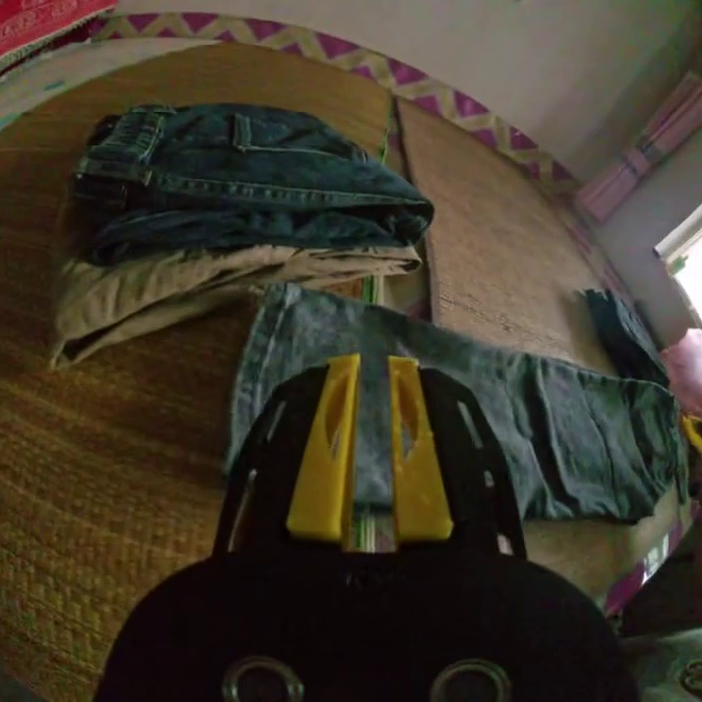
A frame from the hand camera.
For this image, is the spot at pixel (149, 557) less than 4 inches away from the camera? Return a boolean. False
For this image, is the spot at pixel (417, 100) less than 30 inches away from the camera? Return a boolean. False
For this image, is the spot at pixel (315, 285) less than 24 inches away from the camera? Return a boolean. True
